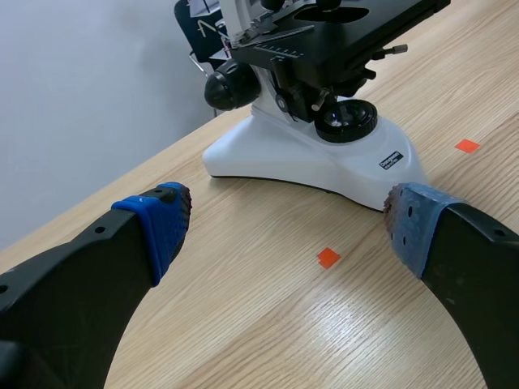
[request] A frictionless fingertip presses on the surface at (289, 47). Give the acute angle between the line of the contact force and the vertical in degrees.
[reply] About 2°
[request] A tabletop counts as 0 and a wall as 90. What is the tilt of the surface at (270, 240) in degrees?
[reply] About 0°
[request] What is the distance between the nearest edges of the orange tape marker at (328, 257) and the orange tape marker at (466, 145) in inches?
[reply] About 7.8 inches
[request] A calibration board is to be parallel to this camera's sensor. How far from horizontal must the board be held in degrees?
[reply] About 49°
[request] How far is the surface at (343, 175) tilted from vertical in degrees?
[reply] About 6°
